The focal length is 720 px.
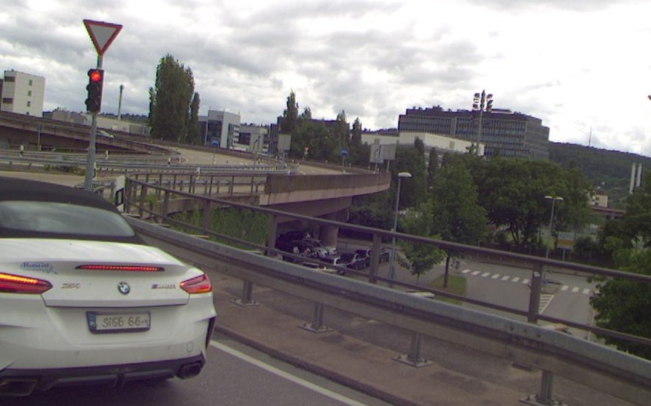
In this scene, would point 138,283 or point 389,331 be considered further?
point 389,331

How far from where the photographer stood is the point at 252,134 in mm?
66347

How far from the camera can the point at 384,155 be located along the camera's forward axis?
207 feet

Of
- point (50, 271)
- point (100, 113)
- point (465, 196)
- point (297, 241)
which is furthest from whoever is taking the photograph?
point (297, 241)

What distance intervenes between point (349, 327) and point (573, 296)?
59987 millimetres

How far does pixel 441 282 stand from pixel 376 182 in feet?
32.5

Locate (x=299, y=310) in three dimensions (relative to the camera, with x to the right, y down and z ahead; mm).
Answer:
(-310, 1215, 8494)

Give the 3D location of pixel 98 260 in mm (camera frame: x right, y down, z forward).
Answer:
(-1346, 324, 4300)

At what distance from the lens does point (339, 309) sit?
6.83m

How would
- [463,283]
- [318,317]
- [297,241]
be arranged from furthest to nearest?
[297,241]
[463,283]
[318,317]

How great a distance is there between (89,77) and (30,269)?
1248 centimetres

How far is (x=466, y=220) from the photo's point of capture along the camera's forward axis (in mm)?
56000

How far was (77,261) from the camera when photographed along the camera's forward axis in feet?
13.7

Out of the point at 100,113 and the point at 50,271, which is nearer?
the point at 50,271

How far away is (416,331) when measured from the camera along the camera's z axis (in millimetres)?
6136

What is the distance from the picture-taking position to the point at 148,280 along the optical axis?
429 cm

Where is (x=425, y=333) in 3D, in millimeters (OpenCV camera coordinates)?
(832, 1052, 6060)

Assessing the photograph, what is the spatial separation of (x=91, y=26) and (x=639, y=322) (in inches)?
528

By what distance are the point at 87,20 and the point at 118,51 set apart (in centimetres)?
94

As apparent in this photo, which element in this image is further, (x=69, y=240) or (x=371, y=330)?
(x=371, y=330)

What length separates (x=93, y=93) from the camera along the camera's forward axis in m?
15.5

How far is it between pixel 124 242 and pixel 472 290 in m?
56.9

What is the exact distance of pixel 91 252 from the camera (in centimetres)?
443
